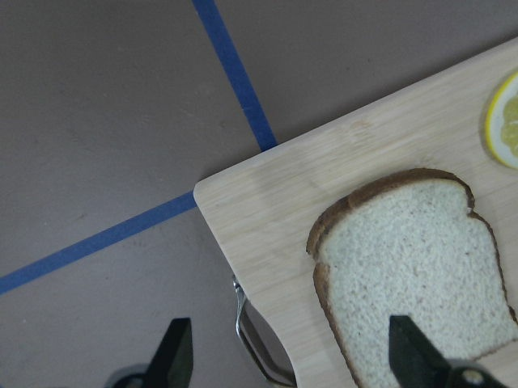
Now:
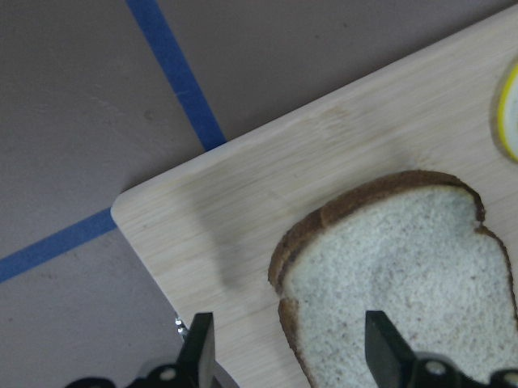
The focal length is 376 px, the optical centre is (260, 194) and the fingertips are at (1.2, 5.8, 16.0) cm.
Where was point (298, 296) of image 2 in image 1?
[330, 262]
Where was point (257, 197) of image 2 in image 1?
[301, 186]
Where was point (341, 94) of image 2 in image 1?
[365, 111]
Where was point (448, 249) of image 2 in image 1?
[446, 229]
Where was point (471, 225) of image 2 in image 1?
[464, 211]
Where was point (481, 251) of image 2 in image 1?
[472, 232]
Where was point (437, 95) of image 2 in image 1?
[438, 112]
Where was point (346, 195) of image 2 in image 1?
[367, 185]
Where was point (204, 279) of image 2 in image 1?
[258, 248]
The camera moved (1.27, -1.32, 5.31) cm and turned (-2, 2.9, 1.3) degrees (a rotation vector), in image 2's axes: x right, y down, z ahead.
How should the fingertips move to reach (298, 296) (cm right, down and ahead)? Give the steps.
Same point in image 1: (330, 262)
Lens distortion: small
With the camera's turn undone = (330, 262) rotated by (2, -2.9, -1.3) degrees = (311, 247)
Disparity in y = 247 − 296 = -49 px
Pixels from centre = 247 − 194 = 53 px
Depth = (focal length × move down − pixels from centre × move ahead) ÷ disparity = (376 × (-1.32) − 53 × 5.31) ÷ (-49) = (-496.32 − 281.43) ÷ (-49) = -777.75 ÷ (-49) = 15.9 cm
Right of the camera = (x − centre x) × depth ÷ focal length = (298 − 260) × 15.9 ÷ 376 = 1.6 cm
Down from the camera = (y − centre y) × depth ÷ focal length = (296 − 194) × 15.9 ÷ 376 = 4.3 cm
Offset = (right, down, depth) − fingertips = (1.6, 4.3, 15.9) − (1.2, 5.8, 16.0) = (0.4, -1.5, -0.1) cm
Would the fingertips close on that exact spot? maybe
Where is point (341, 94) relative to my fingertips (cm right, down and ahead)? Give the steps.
Same point in image 1: (365, 111)
Lens distortion: small
With the camera's turn undone = (365, 111) rotated by (2, -2.9, -1.3) degrees = (344, 96)
Disparity in x = 344 − 341 = 3 px, too small to triangulate
Depth by eye ≈ 14.7 cm
Right of the camera = (x − centre x) × depth ÷ focal length = (341 − 260) × 14.7 ÷ 376 = 3.2 cm
Down from the camera = (y − centre y) × depth ÷ focal length = (94 − 194) × 14.7 ÷ 376 = -3.9 cm
Offset = (right, down, depth) − fingertips = (3.2, -3.9, 14.7) − (1.2, 5.8, 16.0) = (2.0, -9.7, -1.3) cm
Would the fingertips close on that exact spot? no
